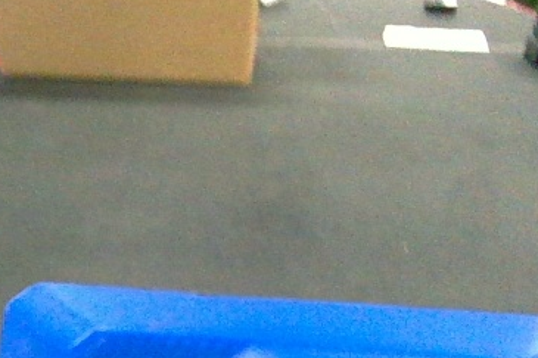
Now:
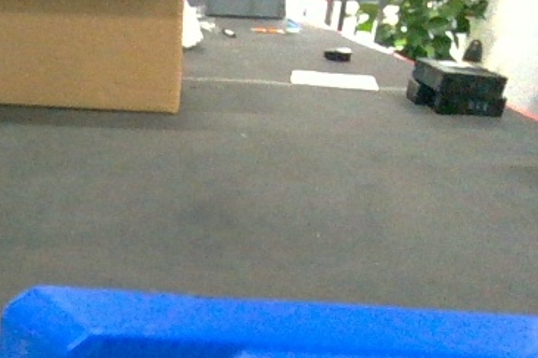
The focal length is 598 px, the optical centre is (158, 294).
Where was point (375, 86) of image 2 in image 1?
[485, 46]
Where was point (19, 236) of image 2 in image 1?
[56, 243]
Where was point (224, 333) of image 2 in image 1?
on the gripper
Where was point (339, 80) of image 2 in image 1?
[442, 39]
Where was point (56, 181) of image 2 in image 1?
[106, 172]
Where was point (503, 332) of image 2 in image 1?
on the gripper
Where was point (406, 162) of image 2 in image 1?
[520, 146]
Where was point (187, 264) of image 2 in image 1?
[244, 284]
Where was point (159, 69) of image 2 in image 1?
[231, 36]
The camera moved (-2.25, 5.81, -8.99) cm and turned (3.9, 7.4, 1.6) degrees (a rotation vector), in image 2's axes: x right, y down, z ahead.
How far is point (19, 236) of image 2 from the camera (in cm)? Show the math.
Same point in image 1: (56, 243)
Lens distortion: small
Without the rotation = (56, 243) rotated by (-3.9, -7.4, -1.6) degrees = (-26, 287)
Shift in y = 287 - 236 = 51 px
Pixels from centre = 287 - 294 = -7 px
Depth = (focal length × move down - pixels from centre × move ahead) / shift = (598 × 5.81 - (-7) × (-8.99)) / 51 = (3474.38 - 62.93) / 51 = 3411.45 / 51 = 66.9 cm
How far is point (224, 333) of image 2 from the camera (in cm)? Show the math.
Same point in image 1: it moves with the camera, so can't triangulate
Estimated depth ≈ 7.1 cm
